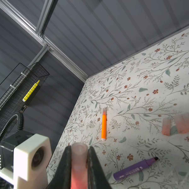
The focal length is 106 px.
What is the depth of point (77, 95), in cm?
83.5
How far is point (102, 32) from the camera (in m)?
0.554
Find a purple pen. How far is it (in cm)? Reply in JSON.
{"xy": [135, 168], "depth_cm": 25.2}
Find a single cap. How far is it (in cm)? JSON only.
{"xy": [166, 127], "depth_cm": 25.3}
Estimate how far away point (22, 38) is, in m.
0.686
